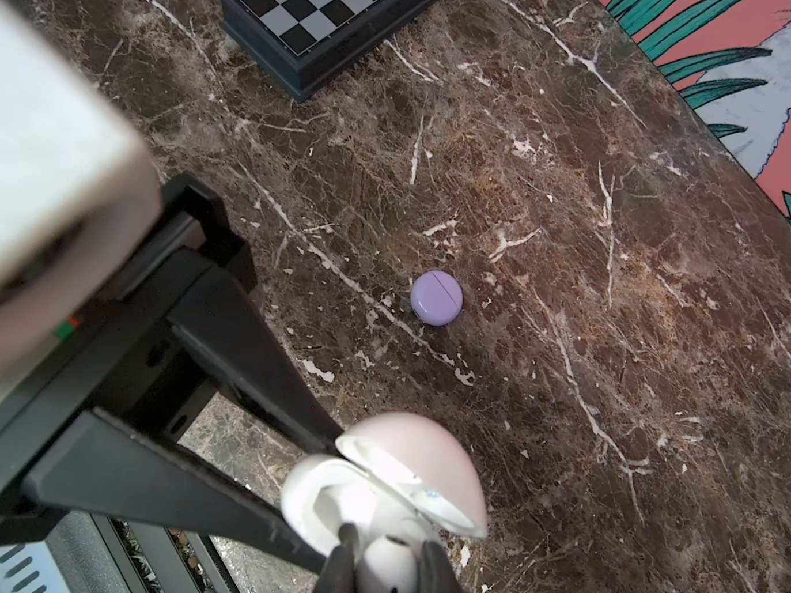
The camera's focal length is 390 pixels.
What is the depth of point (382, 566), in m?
0.088
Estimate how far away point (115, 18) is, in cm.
40.5
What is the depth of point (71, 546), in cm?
29.0
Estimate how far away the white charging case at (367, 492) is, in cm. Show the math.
True size ≈ 5.1 cm
Edge pixels: (283, 514), (473, 465)
Apparent size = √((473 - 283)² + (514 - 465)²) = 196 px
Distance = focal length · true size / apparent size = 390 · 5.1 / 196 = 10.1 cm
